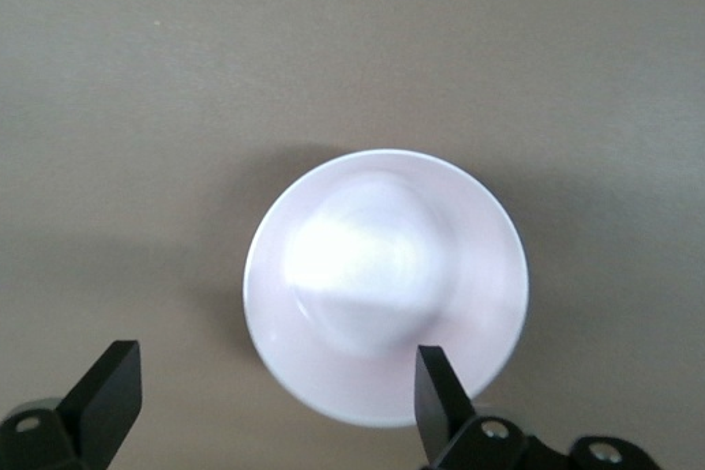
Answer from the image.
Prompt: Along the gripper frame's vertical axis, how far is the white bowl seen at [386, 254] from where the gripper points? In centimeters, please. Digits only. Positive means down.
Response: -1.9

Prompt: how far do I still have to push forward to be even with the white bowl
In centimeters, please. Digits only.
Response: 9.6

Prompt: What's the horizontal offset of the white bowl from the tool tip in this view? In centimeters, please. Digits only. Use signs: + is left.
Response: -4.7

